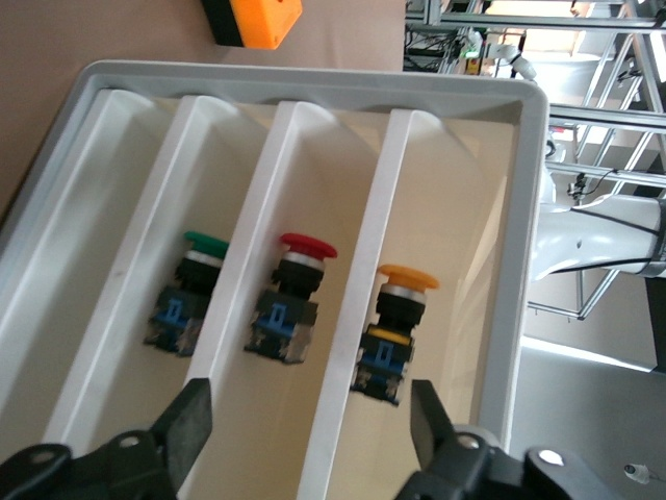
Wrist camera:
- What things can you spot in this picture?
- A divided tray, push buttons, black gripper fingers, metal framing, a white robot arm and an orange-and-black object.
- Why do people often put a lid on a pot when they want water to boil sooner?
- The lid traps heat and steam, so the water warms up faster.
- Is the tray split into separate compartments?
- Yes, by long dividers.
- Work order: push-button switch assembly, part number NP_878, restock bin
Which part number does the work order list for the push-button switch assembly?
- NP_878
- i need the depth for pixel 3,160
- 23.5 cm
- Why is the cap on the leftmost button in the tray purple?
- It isn't purple; it's green.
